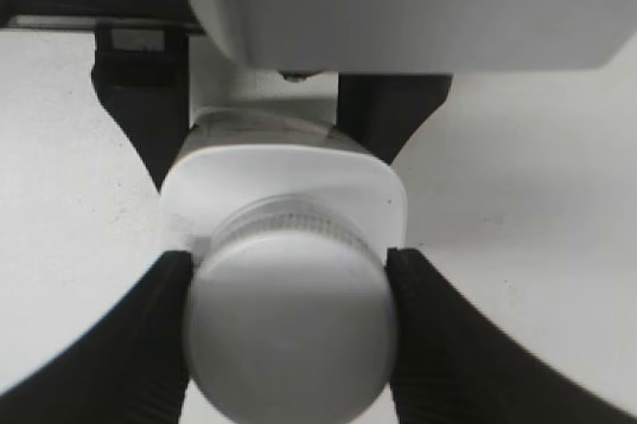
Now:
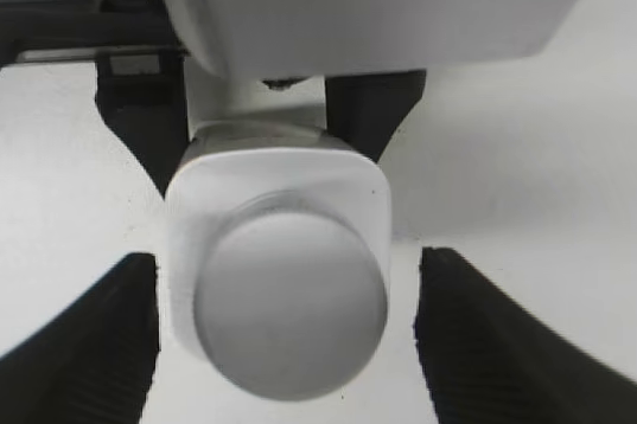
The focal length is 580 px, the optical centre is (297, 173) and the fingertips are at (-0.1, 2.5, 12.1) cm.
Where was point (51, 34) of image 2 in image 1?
out of view
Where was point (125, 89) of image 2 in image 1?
[124, 65]
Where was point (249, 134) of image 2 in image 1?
[256, 126]
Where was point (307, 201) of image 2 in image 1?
[318, 209]
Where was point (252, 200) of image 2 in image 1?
[257, 202]
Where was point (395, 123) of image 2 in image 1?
[414, 127]
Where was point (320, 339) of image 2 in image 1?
[319, 373]
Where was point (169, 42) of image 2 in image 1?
[178, 17]
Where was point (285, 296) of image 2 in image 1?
[284, 321]
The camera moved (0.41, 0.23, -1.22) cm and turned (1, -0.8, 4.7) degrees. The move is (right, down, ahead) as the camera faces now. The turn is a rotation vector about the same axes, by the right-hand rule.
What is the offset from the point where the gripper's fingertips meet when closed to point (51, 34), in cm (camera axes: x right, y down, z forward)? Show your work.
In image 1: out of view, so can't triangulate
Depth ≈ 15.7 cm
Right of the camera = (x - centre x) · depth / focal length = (51 - 297) · 15.7 / 580 = -6.7 cm
Down from the camera = (y - centre y) · depth / focal length = (34 - 173) · 15.7 / 580 = -3.8 cm
Offset = (right, down, depth) - fingertips = (-6.7, -3.8, 15.7) - (-0.1, 2.5, 12.1) = (-6.6, -6.3, 3.6) cm
Would the fingertips close on that exact spot? no
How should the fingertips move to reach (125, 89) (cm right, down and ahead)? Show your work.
In image 1: (124, 65)
Lens distortion: small
Without the rotation = (124, 65) rotated by (-1, 0.8, -4.7) degrees = (125, 90)
Parallax in y = 90 - 89 = 1 px, too small to triangulate
Depth ≈ 16.2 cm
Right of the camera = (x - centre x) · depth / focal length = (125 - 297) · 16.2 / 580 = -4.8 cm
Down from the camera = (y - centre y) · depth / focal length = (89 - 173) · 16.2 / 580 = -2.3 cm
Offset = (right, down, depth) - fingertips = (-4.8, -2.3, 16.2) - (-0.1, 2.5, 12.1) = (-4.7, -4.8, 4.1) cm
Would the fingertips close on that exact spot? no
